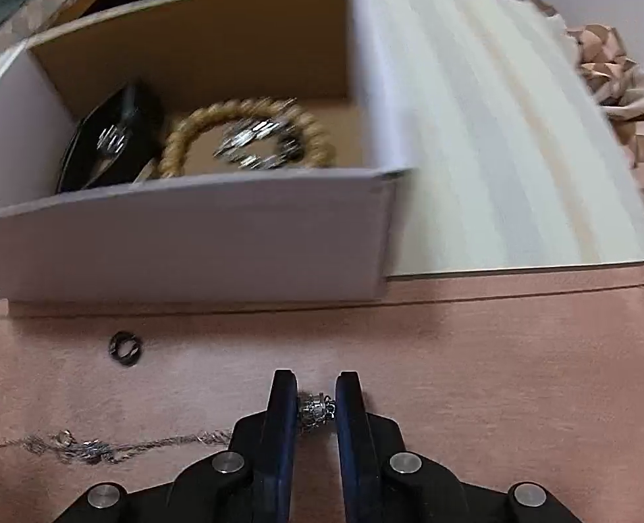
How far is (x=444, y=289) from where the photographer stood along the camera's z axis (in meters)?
0.15

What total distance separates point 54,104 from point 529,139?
258mm

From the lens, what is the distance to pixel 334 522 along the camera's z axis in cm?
11.0

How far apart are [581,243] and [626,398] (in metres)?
0.07

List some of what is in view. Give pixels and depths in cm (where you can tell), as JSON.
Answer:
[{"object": "open white cardboard box", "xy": [159, 240], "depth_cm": 10.7}, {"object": "silver chain necklace", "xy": [101, 447]}, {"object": "checkered cloth", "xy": [640, 108], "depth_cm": 45.3}, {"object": "small dark ring", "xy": [125, 348]}]

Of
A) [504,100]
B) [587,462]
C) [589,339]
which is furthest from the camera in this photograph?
[504,100]

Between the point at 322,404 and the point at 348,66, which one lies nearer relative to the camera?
the point at 322,404

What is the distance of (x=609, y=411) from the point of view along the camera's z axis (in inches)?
4.66

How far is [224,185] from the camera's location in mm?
87

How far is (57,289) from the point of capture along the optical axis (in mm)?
138

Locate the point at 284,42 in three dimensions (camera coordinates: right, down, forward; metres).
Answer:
(-0.017, -0.103, 0.170)

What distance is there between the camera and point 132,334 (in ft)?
0.47

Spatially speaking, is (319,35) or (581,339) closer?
(581,339)

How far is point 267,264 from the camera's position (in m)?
0.12

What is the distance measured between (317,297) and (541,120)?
0.16 m

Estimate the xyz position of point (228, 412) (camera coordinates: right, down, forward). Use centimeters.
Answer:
(-3.2, 5.1, 12.9)

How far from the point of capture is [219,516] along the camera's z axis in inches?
2.38

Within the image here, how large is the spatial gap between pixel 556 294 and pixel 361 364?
84 millimetres
